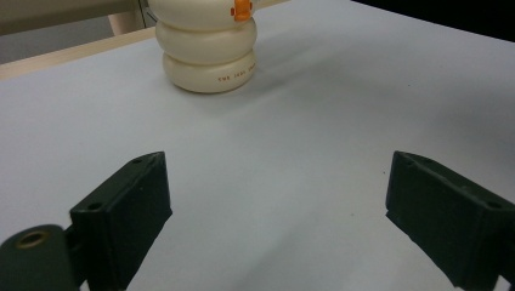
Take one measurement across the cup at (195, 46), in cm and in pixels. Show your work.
Real size ≈ 8.9 cm
Opposite edges: (160, 46), (253, 46)
Size in pixels = 253 − 160 = 93 px
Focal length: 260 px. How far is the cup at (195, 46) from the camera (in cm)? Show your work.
Distance from the camera = focal length × real size ÷ size in pixels = 260 × 8.9 ÷ 93 = 24.9 cm
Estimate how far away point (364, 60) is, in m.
0.355
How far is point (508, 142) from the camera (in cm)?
24.4
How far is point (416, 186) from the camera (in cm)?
8.2
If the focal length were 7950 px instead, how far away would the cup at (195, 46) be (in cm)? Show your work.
Distance from the camera = focal length × real size ÷ size in pixels = 7950 × 8.9 ÷ 93 = 760.8 cm
